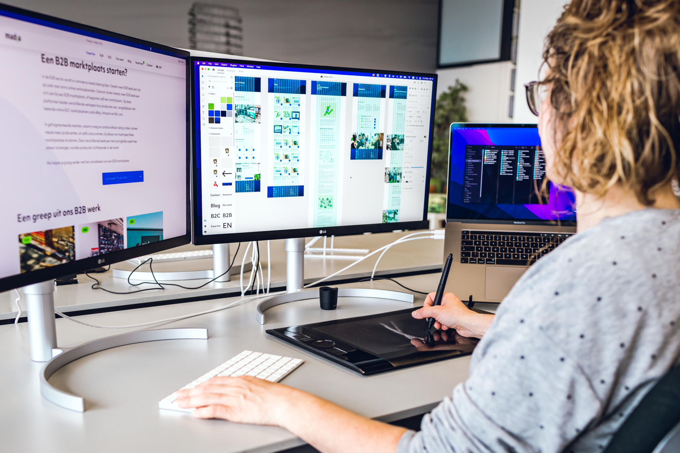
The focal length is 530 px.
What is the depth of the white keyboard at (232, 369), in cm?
85.4
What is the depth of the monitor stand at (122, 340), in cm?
88.3
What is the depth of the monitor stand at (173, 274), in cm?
141.9
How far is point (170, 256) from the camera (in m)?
1.641
